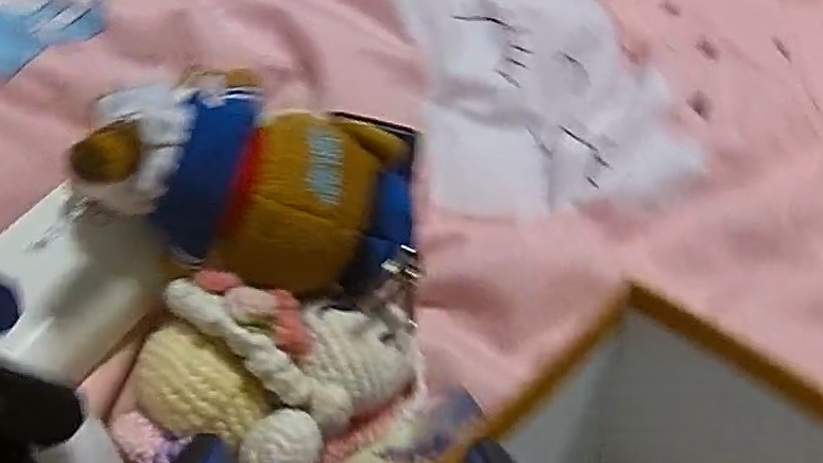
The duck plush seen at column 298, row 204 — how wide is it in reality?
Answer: Approx. 6.1 centimeters.
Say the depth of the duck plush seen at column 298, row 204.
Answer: Approx. 28.2 centimeters.
